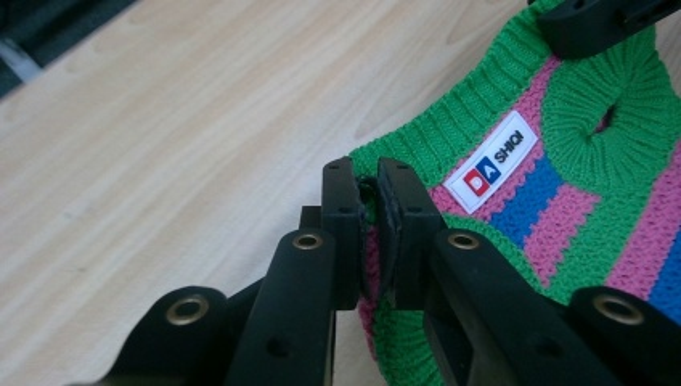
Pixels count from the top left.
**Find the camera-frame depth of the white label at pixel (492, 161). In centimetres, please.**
~12.9 centimetres

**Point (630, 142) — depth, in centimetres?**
~13.6 centimetres

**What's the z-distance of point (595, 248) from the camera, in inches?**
~4.5 inches

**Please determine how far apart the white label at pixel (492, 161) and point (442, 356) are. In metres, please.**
~0.083 metres

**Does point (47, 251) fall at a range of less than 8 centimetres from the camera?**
no

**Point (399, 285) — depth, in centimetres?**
~8.3 centimetres

